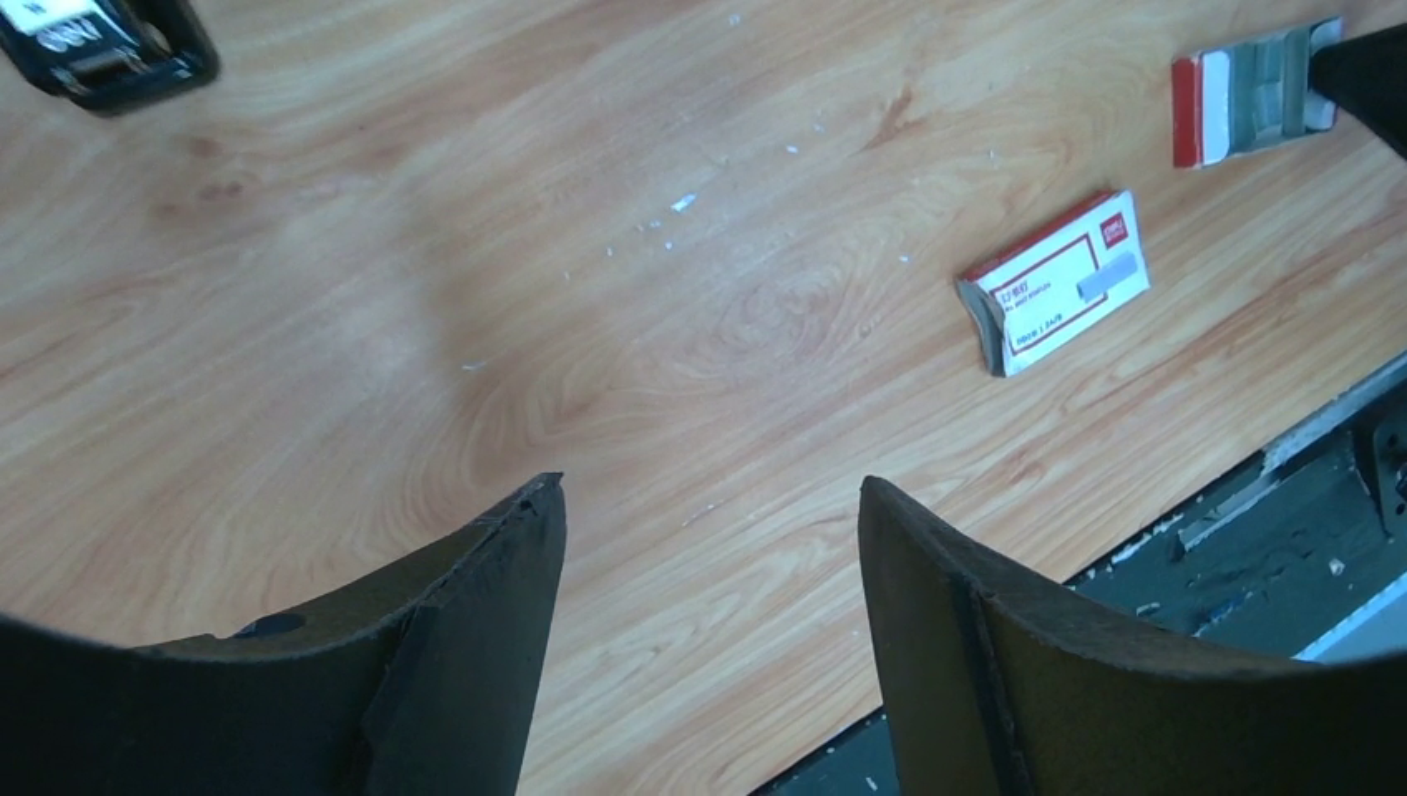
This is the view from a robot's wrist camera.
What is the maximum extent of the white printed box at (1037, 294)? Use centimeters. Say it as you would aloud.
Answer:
Seven centimetres.
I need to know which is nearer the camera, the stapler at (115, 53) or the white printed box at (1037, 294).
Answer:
The stapler.
